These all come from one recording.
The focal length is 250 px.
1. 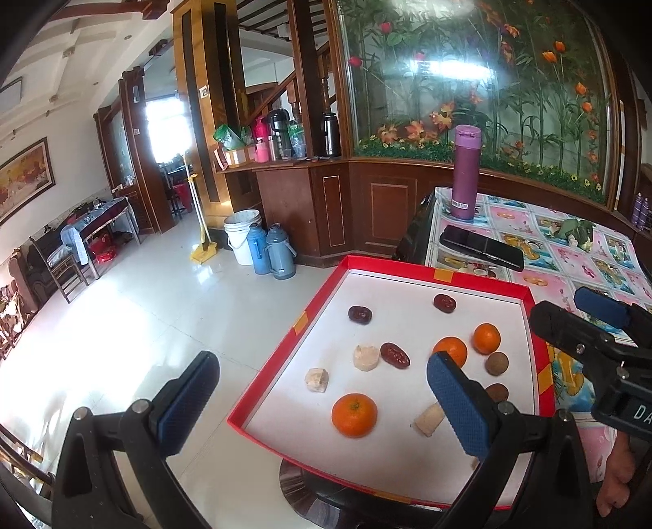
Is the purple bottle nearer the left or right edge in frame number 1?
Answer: Right.
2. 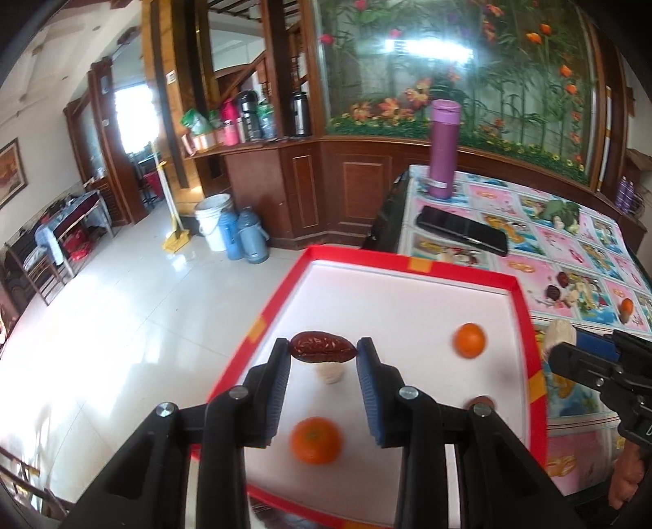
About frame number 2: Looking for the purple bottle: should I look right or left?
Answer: Right.
